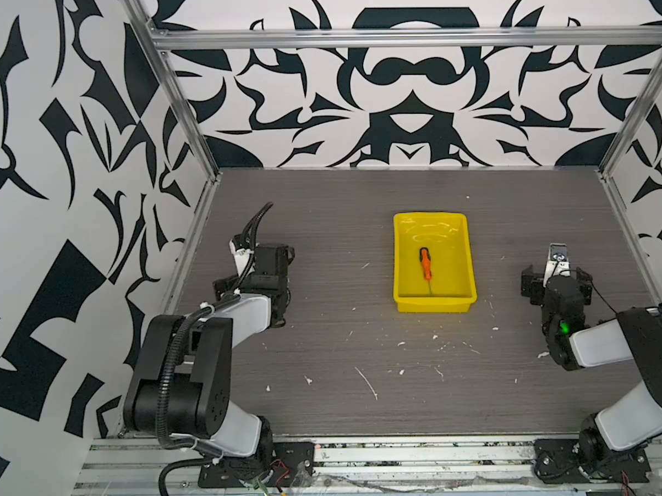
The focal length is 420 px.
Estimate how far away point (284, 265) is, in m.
0.784
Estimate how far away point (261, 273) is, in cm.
75.3
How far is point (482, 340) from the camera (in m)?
0.917
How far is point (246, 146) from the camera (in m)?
1.215
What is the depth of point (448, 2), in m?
0.920
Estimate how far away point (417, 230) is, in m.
1.079
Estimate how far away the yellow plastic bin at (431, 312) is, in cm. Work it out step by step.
Endpoints: (396, 310), (466, 314)
Actual size ≈ 15.9 cm
Size in the image = sqrt((466 - 396)^2 + (314 - 310)^2) = 70 px
Distance = focal length * actual size / size in the image = 420 * 15.9 / 70 = 95.4 cm
